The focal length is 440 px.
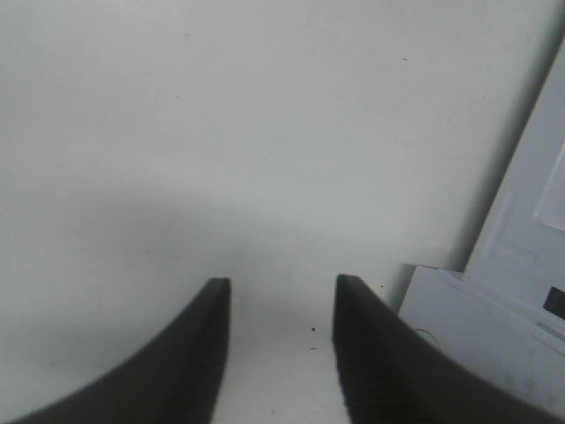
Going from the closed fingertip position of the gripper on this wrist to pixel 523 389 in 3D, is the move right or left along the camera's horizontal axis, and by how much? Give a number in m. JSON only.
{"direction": "right", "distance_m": 0.100}

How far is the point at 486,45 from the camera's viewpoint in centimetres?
25.4

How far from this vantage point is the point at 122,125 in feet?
0.668

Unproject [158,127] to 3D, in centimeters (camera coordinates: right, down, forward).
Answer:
(-5.8, -3.2, 20.9)

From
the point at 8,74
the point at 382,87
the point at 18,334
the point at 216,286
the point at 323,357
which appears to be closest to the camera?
the point at 216,286

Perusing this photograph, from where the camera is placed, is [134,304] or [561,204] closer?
[561,204]

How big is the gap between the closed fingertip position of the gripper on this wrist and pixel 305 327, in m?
0.149

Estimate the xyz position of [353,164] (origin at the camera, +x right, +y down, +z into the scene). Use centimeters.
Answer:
(4.0, -1.7, 24.6)

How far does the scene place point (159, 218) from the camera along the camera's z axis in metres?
0.219

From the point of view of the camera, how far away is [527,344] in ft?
0.620

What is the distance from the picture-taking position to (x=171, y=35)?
0.202m

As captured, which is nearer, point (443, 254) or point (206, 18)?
point (206, 18)

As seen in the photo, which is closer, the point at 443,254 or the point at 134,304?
the point at 134,304

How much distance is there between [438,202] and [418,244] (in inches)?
1.11

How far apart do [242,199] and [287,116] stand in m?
0.049

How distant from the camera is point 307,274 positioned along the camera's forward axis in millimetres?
254

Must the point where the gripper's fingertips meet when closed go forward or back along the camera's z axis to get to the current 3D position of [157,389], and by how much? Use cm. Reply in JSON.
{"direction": "back", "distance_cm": 5.2}

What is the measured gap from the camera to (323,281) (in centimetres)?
25.8

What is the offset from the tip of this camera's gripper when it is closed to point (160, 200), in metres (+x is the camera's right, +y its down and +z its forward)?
(-0.060, -0.028, 0.096)

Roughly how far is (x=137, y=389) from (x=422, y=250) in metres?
0.235

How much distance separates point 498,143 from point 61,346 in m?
0.269

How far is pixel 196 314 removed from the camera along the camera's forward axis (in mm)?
94

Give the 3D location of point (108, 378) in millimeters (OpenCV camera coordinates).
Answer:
(-28, 30, 72)

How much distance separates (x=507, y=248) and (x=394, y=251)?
0.229 ft

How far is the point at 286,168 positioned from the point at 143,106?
7.7 centimetres

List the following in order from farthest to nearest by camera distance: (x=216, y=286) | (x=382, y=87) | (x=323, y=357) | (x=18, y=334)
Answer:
(x=323, y=357)
(x=382, y=87)
(x=18, y=334)
(x=216, y=286)

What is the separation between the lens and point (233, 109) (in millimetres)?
218
